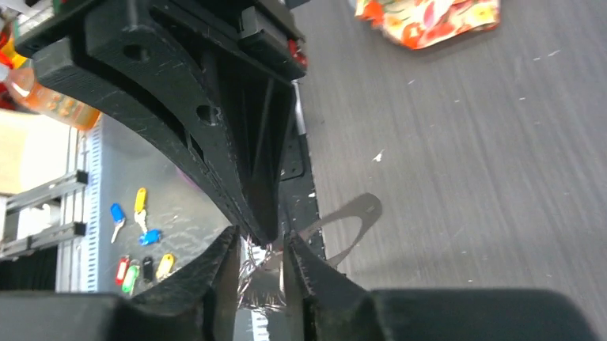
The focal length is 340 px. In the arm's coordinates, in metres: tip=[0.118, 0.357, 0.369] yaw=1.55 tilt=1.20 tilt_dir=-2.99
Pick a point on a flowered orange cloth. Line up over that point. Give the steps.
Flowered orange cloth: at (419, 23)
Going straight down, the gripper lands at: (370, 275)
Error right in the picture ≈ 0.101 m
Error up in the picture ≈ 0.326 m
Picture right, in the arm's axes = (cos(yaw), sin(yaw)) = (cos(1.55), sin(1.55)) = (0.021, 1.000)
Picture up, in the arm's axes = (-sin(yaw), cos(yaw)) = (-1.000, 0.021)
Move = error right * picture right + error up * picture up = 0.101 * (0.021, 1.000) + 0.326 * (-1.000, 0.021) = (-0.324, 0.108) m
Goal = tip + move = (0.118, 0.357) + (-0.324, 0.108) = (-0.206, 0.465) m
Length of the move = sqrt((-0.324)^2 + 0.108^2) = 0.342 m
Lined up before the move (within 0.02 m)? 0.342 >= 0.02, so no
